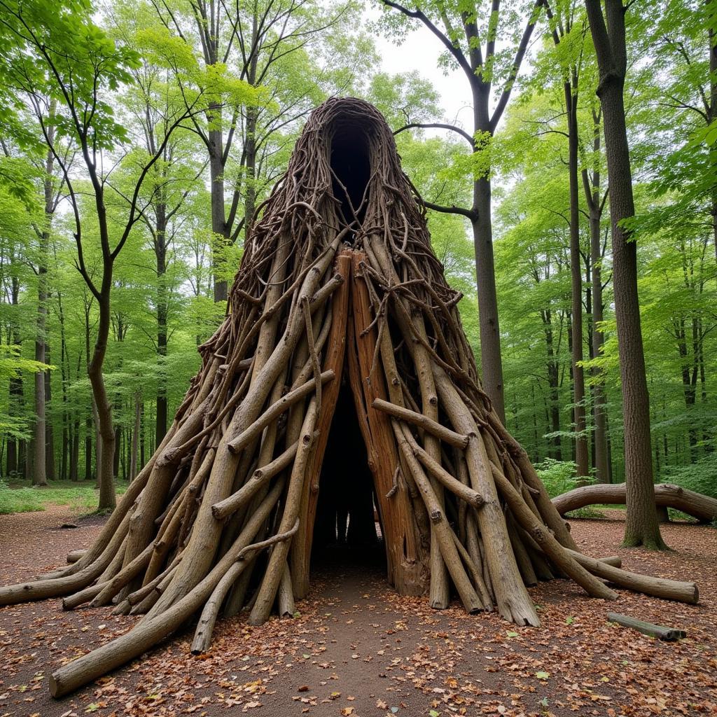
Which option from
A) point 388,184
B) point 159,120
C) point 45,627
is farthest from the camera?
point 159,120

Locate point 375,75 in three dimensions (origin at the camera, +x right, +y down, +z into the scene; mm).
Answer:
(545, -8970, 13773)

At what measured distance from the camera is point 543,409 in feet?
63.5

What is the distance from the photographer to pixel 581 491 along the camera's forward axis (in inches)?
364

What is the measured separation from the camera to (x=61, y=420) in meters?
22.7

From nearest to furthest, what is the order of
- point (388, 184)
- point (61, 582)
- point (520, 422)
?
point (61, 582) → point (388, 184) → point (520, 422)

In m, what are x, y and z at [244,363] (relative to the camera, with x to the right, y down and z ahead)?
(-1.27, 0.05, 4.83)

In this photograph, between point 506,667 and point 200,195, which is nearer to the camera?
point 506,667

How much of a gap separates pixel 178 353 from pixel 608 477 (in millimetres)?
14537

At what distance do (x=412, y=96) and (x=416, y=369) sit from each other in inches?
472

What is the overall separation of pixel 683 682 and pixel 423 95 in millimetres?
14767

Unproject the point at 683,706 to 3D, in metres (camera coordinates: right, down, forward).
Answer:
(1.79, 1.92, 2.39)

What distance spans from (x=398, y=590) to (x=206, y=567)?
1.82 meters

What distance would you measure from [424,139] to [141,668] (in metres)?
15.7

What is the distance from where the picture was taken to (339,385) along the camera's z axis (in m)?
4.71

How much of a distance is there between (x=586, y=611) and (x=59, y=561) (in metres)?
6.91

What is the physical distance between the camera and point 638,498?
6254mm

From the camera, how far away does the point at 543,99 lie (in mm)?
15523

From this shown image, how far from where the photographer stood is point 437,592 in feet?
12.3

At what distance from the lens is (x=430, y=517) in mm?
3912

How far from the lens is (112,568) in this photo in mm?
4453

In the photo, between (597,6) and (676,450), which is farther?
(676,450)
